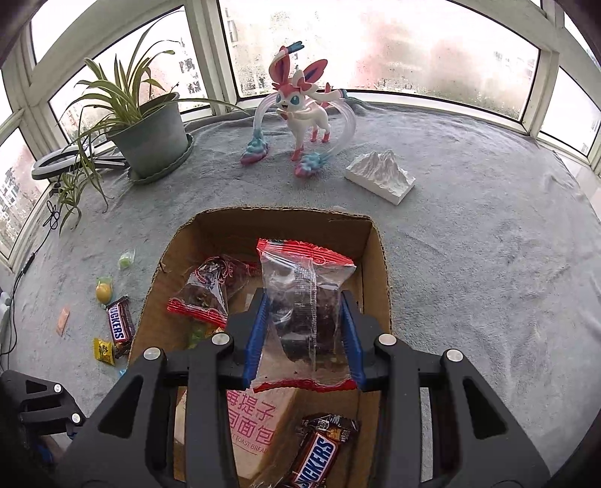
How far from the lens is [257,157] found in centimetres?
33.3

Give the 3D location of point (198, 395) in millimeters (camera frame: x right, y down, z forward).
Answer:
(-29, 45, 49)

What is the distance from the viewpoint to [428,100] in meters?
0.43

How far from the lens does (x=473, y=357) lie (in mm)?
149

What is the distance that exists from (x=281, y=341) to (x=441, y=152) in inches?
15.46

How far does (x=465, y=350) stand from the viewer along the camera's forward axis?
15.6 centimetres

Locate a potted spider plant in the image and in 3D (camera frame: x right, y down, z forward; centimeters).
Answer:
(147, 124), at (-24.1, -17.5, 26.9)

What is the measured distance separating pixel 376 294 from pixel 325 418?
101mm

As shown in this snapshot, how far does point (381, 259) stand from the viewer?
15.6 cm

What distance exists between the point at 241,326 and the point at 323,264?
1.95 inches

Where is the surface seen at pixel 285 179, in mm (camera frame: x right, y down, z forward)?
(-22, -77, 307)

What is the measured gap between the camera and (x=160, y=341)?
0.488 feet

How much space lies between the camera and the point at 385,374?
63mm

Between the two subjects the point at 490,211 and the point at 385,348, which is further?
the point at 490,211

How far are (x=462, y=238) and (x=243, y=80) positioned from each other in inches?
20.55

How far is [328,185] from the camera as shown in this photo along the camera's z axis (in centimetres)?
29.3

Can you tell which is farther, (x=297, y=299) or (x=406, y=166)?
(x=406, y=166)

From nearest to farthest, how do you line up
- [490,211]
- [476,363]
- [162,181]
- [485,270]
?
[476,363] < [485,270] < [490,211] < [162,181]

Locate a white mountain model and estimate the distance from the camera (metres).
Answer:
(379,176), 0.267 metres
